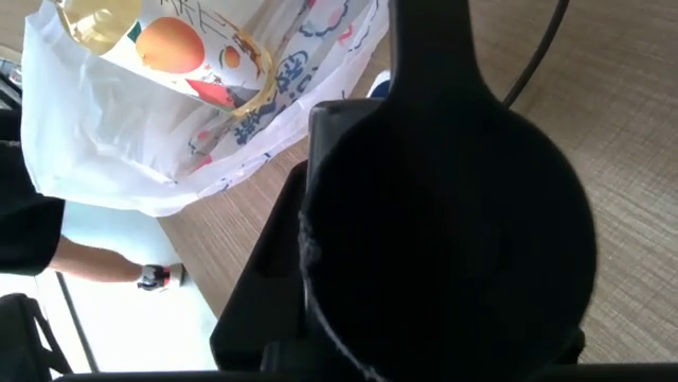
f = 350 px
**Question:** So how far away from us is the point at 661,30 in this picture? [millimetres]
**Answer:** Around 178 millimetres

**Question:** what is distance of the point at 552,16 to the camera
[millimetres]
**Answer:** Around 203 millimetres

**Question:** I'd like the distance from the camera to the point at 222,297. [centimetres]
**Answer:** Around 30.3 centimetres

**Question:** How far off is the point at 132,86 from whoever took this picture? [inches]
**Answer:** Around 12.8 inches

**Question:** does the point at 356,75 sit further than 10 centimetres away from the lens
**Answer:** Yep

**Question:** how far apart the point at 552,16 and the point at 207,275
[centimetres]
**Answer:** Around 32.9 centimetres

